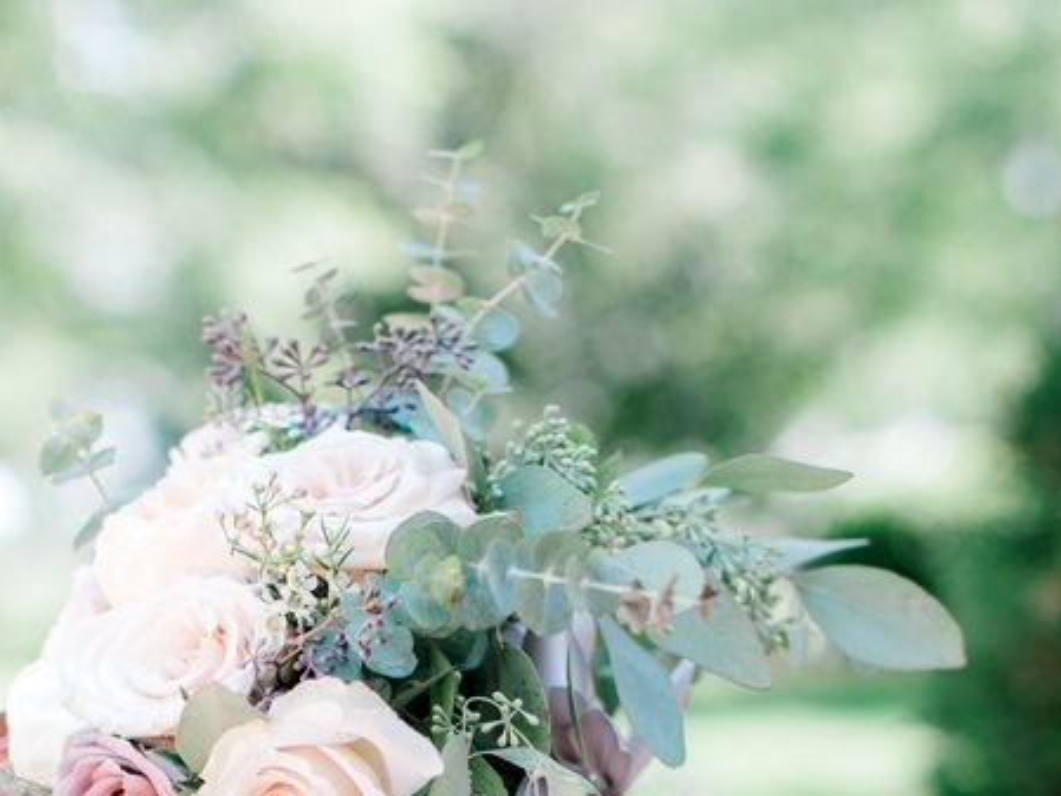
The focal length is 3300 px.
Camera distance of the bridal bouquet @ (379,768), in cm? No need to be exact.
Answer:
107
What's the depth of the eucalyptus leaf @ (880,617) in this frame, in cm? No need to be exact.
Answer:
118
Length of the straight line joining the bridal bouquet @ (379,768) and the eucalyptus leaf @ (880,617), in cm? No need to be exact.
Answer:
21
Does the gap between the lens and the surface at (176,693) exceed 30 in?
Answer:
yes
